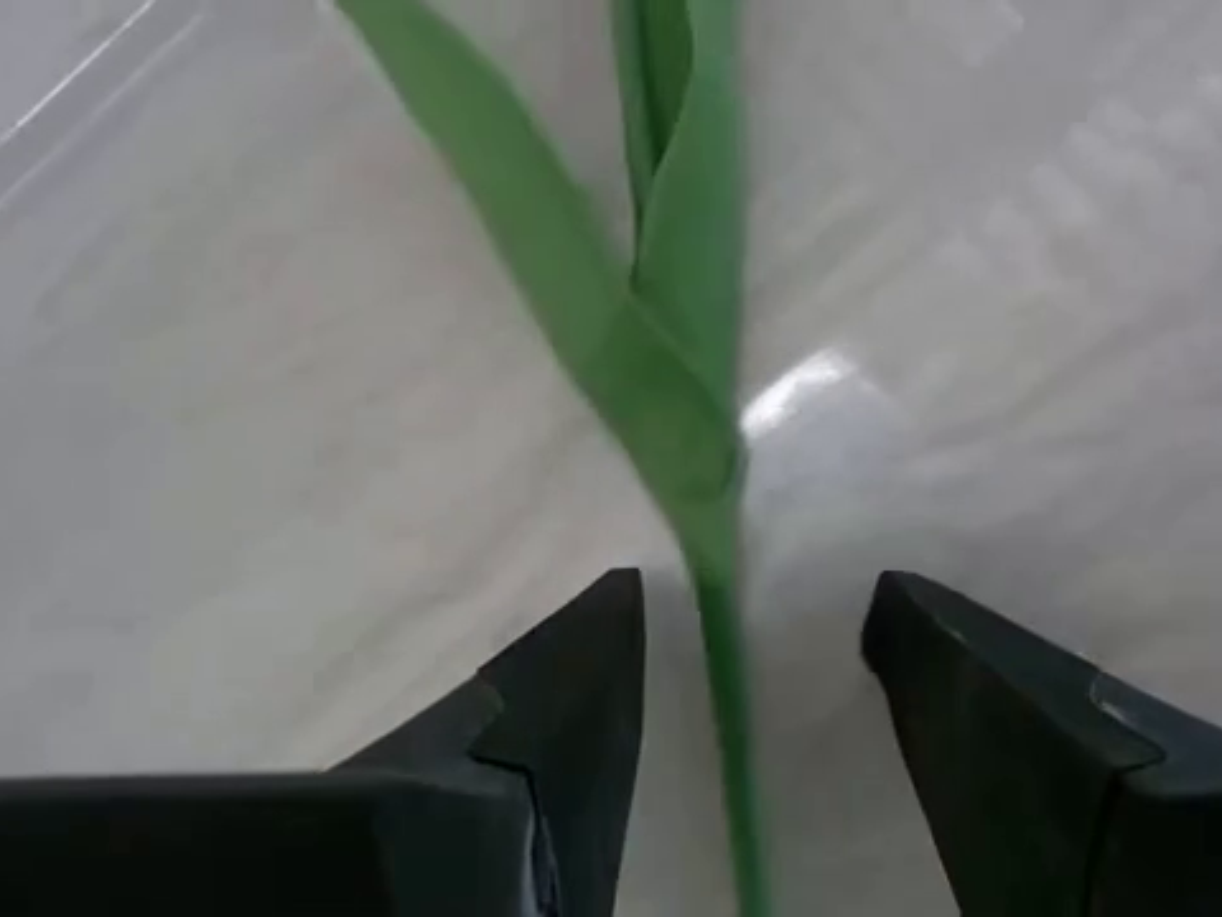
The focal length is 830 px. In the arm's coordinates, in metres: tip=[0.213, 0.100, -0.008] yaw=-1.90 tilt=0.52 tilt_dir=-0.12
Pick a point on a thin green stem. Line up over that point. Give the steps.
Thin green stem: at (726, 727)
Where the gripper would land: (765, 609)
Gap right in the image ≈ -0.006 m
Gap up in the image ≈ -0.016 m
Image right, in the arm's axes = (cos(yaw), sin(yaw)) = (cos(-1.90), sin(-1.90)) = (-0.323, -0.946)
Image up, in the arm's axes = (-sin(yaw), cos(yaw)) = (0.946, -0.323)
Move = gap right × image right + gap up × image up = -0.006 × (-0.323, -0.946) + (-0.016) × (0.946, -0.323) = (-0.013, 0.011) m
Goal = tip + move = (0.213, 0.100) + (-0.013, 0.011) = (0.200, 0.111) m
Length of the move = √((-0.013)² + 0.011²) = 0.017 m
Lined up to begin with (within 0.02 m)? 0.017 < 0.02, so yes
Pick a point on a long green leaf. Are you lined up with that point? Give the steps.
Long green leaf: at (553, 230)
Where the gripper would land: (765, 609)
Gap right in the image ≈ -0.031 m
Gap up in the image ≈ 0.057 m
Image right, in the arm's axes = (cos(yaw), sin(yaw)) = (cos(-1.90), sin(-1.90)) = (-0.323, -0.946)
Image up, in the arm's axes = (-sin(yaw), cos(yaw)) = (0.946, -0.323)
Move = gap right × image right + gap up × image up = -0.031 × (-0.323, -0.946) + 0.057 × (0.946, -0.323) = (0.064, 0.011) m
Goal = tip + move = (0.213, 0.100) + (0.064, 0.011) = (0.277, 0.111) m
Length of the move = √(0.064² + 0.011²) = 0.065 m
Lined up (within 0.02 m)? 0.065 ≥ 0.02, so no
